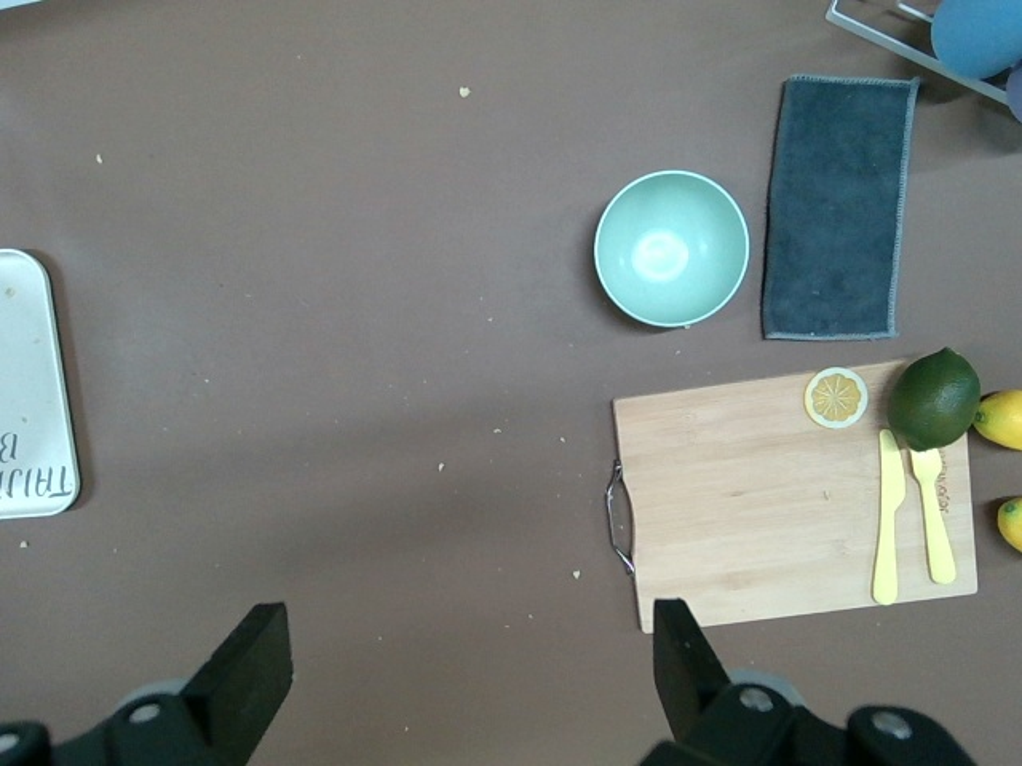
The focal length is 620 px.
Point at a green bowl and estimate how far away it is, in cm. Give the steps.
Position in the image: (673, 235)
Edges: (671, 171), (671, 326)
Apparent size = 326 - 171 = 155 px
Physical size ≈ 13.4 cm
Depth = focal length × physical size / apparent size = 620 × 13.4 / 155 = 53.6 cm
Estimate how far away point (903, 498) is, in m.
0.586
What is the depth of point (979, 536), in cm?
59.4
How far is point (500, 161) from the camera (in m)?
0.577
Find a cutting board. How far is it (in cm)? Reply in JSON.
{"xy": [754, 501], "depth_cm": 59.2}
